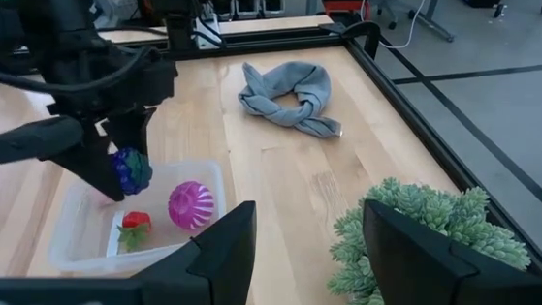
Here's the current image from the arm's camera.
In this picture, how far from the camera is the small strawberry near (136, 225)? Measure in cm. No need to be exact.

The small strawberry near (136, 225) is at a depth of 35cm.

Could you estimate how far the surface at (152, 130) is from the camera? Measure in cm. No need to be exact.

In this image, the depth of the surface at (152, 130) is roughly 51cm.

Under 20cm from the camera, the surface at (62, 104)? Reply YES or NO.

NO

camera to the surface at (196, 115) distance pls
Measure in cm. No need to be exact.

From the lens, the surface at (196, 115) is about 54cm away.

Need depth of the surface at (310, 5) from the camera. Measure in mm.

The surface at (310, 5) sits 2743mm from the camera.

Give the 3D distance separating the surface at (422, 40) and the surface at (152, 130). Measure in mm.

Between the surface at (422, 40) and the surface at (152, 130), the distance is 2845mm.

